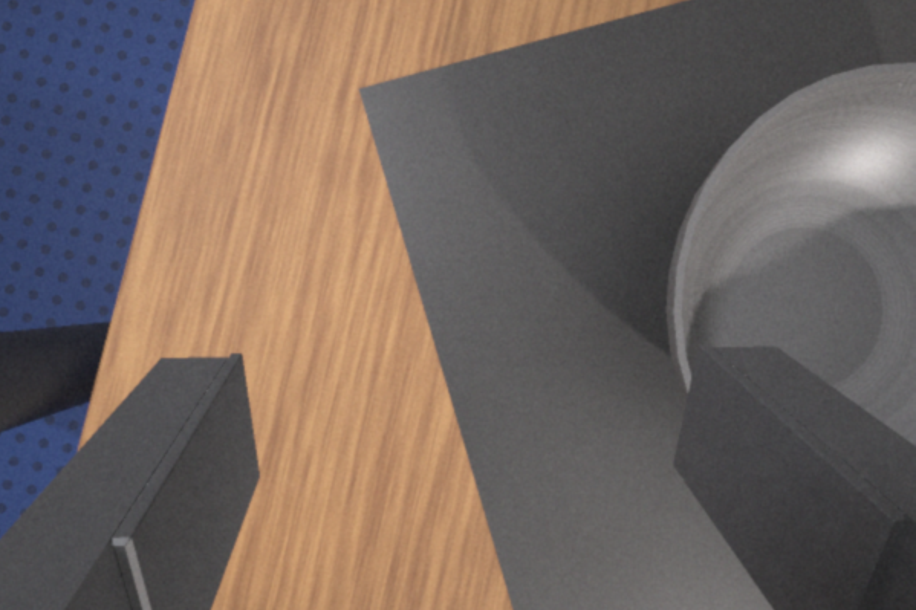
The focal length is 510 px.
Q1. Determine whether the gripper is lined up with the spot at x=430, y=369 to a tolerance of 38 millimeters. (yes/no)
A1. No.

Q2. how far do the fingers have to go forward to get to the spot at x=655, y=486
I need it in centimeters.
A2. 12.1

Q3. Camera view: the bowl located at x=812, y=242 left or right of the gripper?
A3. right

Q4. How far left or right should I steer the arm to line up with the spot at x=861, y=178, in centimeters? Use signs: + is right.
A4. +20.5

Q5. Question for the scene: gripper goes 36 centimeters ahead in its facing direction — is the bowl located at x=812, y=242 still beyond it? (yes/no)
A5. No.

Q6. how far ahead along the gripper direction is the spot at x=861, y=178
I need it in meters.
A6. 0.165

